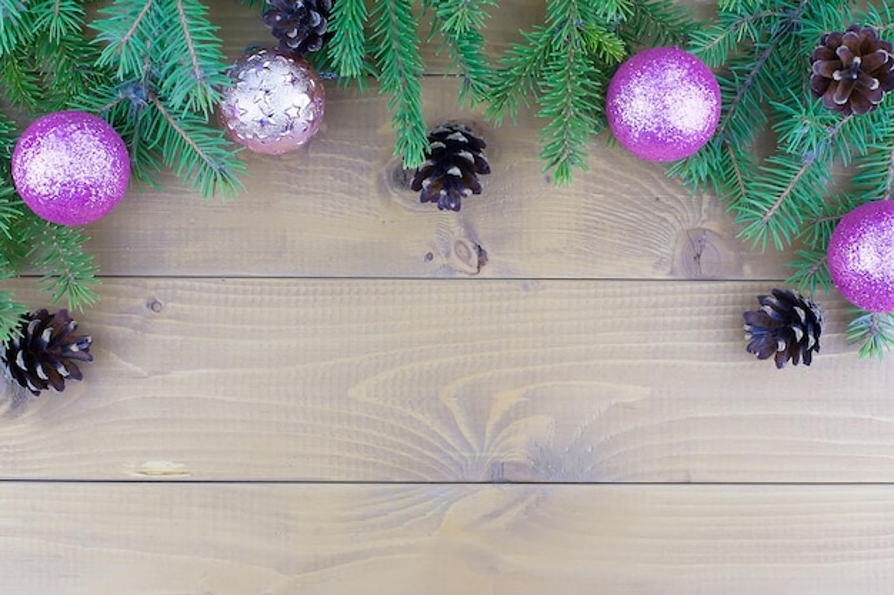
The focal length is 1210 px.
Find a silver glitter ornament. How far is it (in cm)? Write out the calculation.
Location: (273, 103)
Opposite edges: (226, 127), (319, 77)
Size in pixels = √((319 − 226)² + (127 − 77)²) = 106 px
True size ≈ 5.4 cm
Distance = focal length × true size ÷ size in pixels = 1210 × 5.4 ÷ 106 = 61.6 cm
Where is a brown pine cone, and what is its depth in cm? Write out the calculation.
Location: (784, 328)
Opposite edges: (746, 328), (821, 327)
Size in pixels = √((821 − 746)² + (328 − 327)²) = 75 px
True size ≈ 4.2 cm
Distance = focal length × true size ÷ size in pixels = 1210 × 4.2 ÷ 75 = 67.8 cm
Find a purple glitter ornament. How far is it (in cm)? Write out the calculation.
Location: (70, 167)
Opposite edges: (16, 147), (126, 187)
Size in pixels = √((126 − 16)² + (187 − 147)²) = 117 px
True size ≈ 5.8 cm
Distance = focal length × true size ÷ size in pixels = 1210 × 5.8 ÷ 117 = 60.0 cm
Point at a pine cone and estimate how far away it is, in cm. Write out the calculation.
Location: (451, 167)
Opposite edges: (437, 207), (466, 126)
Size in pixels = √((466 − 437)² + (207 − 126)²) = 86 px
True size ≈ 4.6 cm
Distance = focal length × true size ÷ size in pixels = 1210 × 4.6 ÷ 86 = 64.7 cm
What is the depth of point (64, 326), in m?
0.66
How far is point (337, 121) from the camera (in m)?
0.68
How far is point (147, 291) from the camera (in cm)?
67.6
